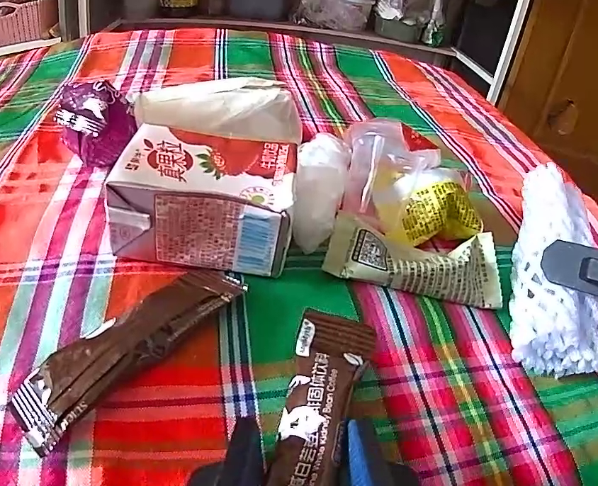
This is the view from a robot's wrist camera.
what is distance of the pale green packet at (x=414, y=263) to the camera
Answer in inches.
=> 6.7
If I'm looking through this camera, how far away is the strawberry milk carton at (x=202, y=199), in inches?
=> 6.0
Is the purple wrapper at (x=92, y=125) more than 5 inches from where the picture was taken? True or false?
=> true
Along the viewing direction, how far away is the brown coffee sachet at (x=308, y=447), in inches?
=> 4.1
How far from the camera would you say the yellow wrapper at (x=436, y=213) is, in inches?
=> 7.7
Checking: how far is point (x=249, y=13) from my camera right now, in inches?
=> 43.4
